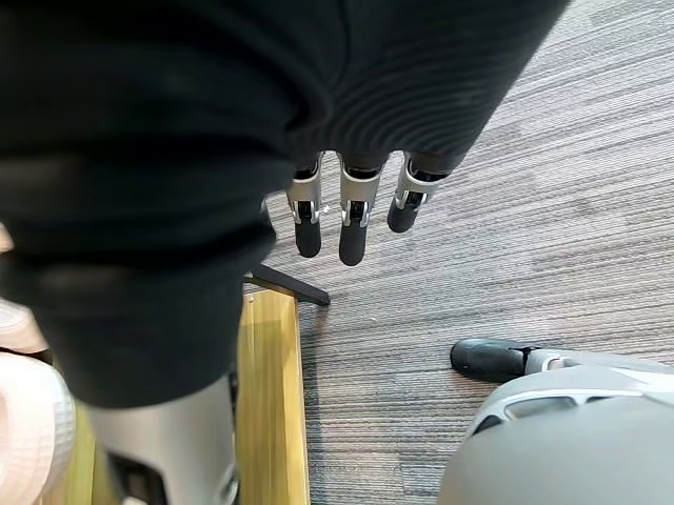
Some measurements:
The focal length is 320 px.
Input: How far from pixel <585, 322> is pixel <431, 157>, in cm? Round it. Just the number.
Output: 50
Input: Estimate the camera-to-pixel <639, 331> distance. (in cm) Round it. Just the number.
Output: 42
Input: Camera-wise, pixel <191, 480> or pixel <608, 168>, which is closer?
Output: pixel <191, 480>
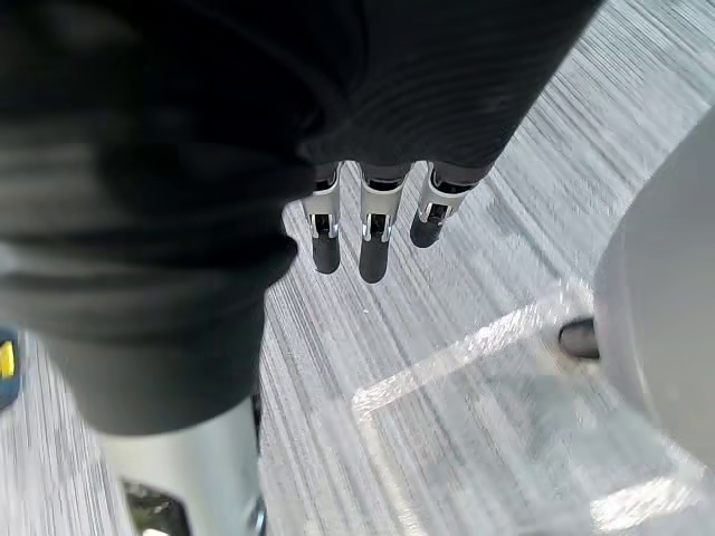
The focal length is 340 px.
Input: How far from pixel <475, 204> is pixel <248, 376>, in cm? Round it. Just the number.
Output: 57
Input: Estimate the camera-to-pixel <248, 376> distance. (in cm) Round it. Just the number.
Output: 6
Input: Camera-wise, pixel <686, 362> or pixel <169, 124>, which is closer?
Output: pixel <169, 124>
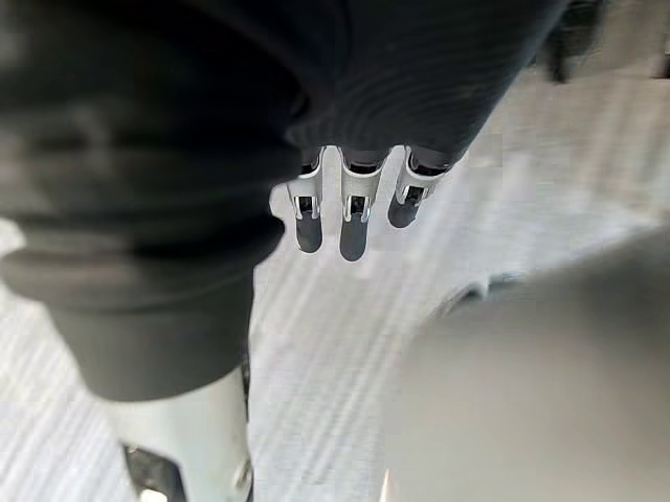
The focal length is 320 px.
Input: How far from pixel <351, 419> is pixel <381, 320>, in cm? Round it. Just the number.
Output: 19
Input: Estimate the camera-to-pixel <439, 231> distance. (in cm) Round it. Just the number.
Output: 61
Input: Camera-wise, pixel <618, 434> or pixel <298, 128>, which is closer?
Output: pixel <298, 128>
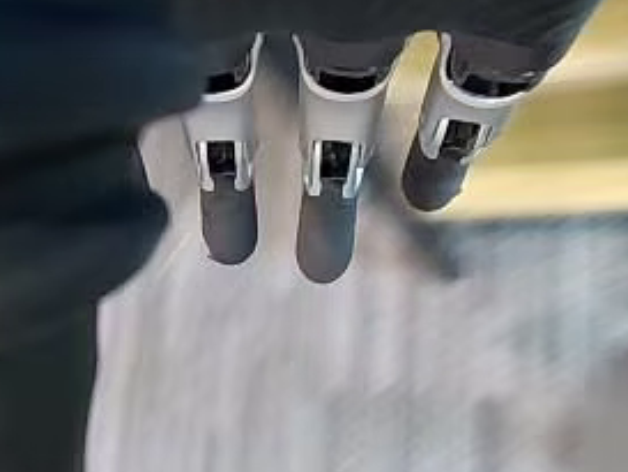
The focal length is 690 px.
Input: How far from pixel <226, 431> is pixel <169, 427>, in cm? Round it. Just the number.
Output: 6
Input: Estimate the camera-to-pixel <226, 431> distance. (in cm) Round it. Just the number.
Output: 64
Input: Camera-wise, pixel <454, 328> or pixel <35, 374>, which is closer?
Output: pixel <35, 374>
